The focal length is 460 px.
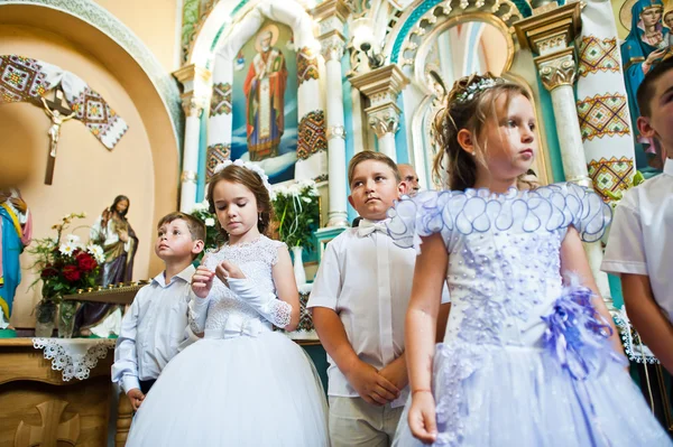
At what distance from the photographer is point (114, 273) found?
13.0ft

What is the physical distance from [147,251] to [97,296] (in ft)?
7.22

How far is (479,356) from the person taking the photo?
0.83 metres

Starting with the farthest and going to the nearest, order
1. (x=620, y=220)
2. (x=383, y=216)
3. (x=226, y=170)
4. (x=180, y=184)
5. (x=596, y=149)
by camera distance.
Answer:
1. (x=180, y=184)
2. (x=596, y=149)
3. (x=226, y=170)
4. (x=383, y=216)
5. (x=620, y=220)

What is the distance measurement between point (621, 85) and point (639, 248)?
6.82 ft

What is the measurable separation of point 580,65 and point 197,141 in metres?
3.48

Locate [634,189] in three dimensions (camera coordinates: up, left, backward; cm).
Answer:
(8, -73, -113)

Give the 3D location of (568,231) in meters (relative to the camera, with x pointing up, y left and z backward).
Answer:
(-0.02, -0.50, -0.99)

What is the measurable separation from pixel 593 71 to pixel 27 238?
4.23m

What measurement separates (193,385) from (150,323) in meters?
0.67

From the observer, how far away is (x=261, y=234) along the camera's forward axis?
1817 millimetres

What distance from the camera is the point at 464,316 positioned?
2.98 feet

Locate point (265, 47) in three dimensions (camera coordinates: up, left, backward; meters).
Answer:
(1.76, 0.71, -4.62)

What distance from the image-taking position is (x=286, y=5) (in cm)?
442

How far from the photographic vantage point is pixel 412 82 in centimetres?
351

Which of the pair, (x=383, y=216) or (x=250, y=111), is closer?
(x=383, y=216)

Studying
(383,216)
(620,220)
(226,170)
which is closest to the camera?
(620,220)

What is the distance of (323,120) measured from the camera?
3859mm

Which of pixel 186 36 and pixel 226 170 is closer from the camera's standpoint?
pixel 226 170

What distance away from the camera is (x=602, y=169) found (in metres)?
2.63

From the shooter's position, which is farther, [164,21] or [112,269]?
[164,21]

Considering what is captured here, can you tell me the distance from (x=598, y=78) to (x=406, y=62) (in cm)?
133

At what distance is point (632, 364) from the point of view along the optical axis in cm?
211
